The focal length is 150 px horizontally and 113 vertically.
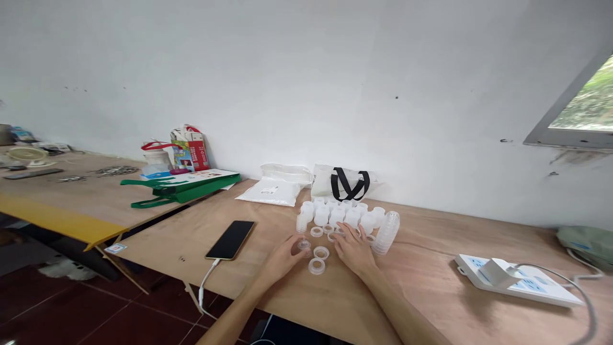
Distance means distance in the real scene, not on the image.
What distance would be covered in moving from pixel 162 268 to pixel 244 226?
311 millimetres

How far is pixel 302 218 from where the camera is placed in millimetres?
514

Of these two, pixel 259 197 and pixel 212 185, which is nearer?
pixel 259 197

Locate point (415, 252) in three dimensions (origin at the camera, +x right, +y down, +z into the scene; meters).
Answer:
(0.326, 0.324, 0.477)

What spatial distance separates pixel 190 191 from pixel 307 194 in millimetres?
528

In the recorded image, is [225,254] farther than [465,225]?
No

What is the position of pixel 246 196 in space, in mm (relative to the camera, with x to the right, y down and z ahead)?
(-297, 136, 704)

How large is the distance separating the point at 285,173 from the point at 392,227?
1.936ft

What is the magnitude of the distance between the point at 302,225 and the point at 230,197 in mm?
404

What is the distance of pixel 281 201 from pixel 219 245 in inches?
11.72

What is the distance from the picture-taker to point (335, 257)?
439mm

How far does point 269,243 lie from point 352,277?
258 mm

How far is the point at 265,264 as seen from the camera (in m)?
0.349

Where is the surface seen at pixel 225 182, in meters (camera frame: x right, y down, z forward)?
(-0.460, 0.056, 0.818)

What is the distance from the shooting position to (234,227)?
684 mm

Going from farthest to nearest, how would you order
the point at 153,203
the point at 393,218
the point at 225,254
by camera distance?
the point at 153,203 → the point at 225,254 → the point at 393,218

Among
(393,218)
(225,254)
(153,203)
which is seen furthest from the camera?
(153,203)

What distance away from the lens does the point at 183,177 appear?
0.727 metres

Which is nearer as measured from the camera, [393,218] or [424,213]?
[393,218]

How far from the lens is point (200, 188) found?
710mm

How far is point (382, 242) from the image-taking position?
44.1 centimetres

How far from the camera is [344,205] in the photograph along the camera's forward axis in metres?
0.570

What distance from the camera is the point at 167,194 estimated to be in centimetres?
70.6
